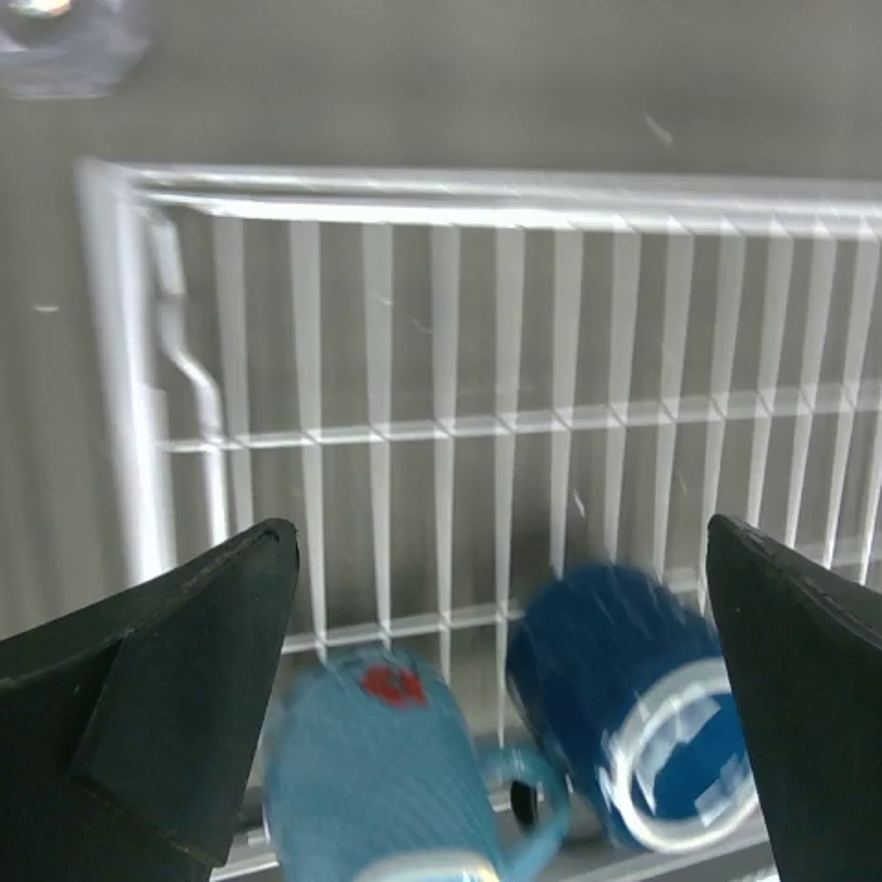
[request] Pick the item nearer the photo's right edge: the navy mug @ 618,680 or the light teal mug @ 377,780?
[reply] the navy mug
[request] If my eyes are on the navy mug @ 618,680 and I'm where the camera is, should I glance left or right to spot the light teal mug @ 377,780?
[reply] left
